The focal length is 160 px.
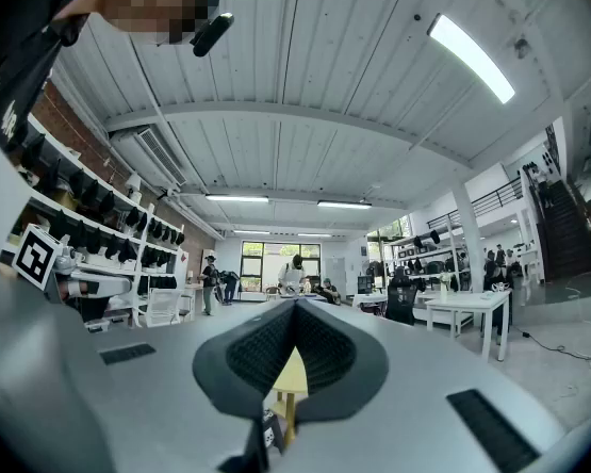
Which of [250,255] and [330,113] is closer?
[330,113]

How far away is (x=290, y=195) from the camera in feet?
11.13

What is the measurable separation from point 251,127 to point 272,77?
29.12 inches

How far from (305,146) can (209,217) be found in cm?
405.4

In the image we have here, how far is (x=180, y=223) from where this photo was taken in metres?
3.80

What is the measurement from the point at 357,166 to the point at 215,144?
2.36 metres

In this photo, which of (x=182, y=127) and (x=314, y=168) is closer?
(x=182, y=127)

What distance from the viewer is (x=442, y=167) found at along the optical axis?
2288mm

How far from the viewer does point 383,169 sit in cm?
258.7

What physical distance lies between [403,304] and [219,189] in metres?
4.02

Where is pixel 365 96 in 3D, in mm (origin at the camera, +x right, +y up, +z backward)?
(775, 1512, -1298)

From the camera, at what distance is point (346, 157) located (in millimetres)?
2338

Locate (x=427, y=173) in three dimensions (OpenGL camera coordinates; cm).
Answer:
(262.8, 119.8, -250.6)

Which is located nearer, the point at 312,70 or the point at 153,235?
the point at 312,70

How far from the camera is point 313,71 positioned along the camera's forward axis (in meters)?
1.09

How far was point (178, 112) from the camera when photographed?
1.27m

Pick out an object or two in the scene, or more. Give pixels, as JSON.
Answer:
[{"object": "yellow table", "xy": [291, 377]}]

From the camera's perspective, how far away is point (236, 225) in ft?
16.85
